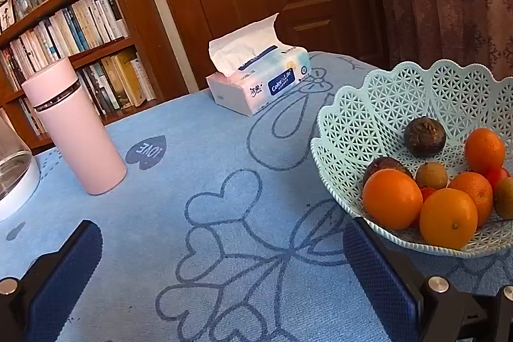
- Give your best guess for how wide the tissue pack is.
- 14.5 cm
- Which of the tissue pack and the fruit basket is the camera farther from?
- The tissue pack
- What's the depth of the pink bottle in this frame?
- 28.5 cm
